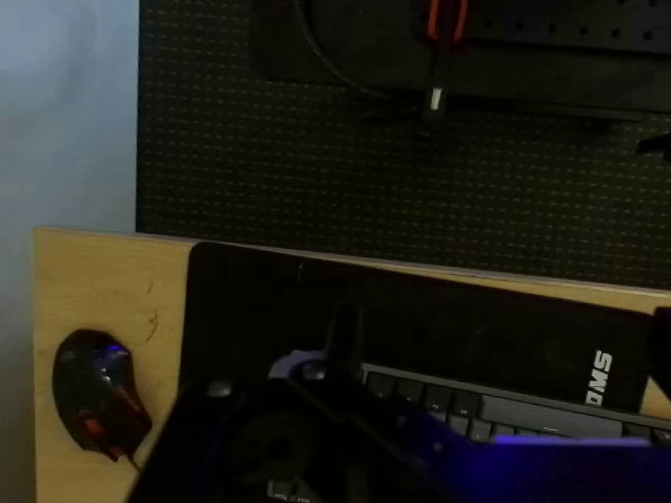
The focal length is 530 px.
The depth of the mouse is 44.3 centimetres.
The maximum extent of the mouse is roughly 12.0 centimetres.
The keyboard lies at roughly 43.3 centimetres from the camera.
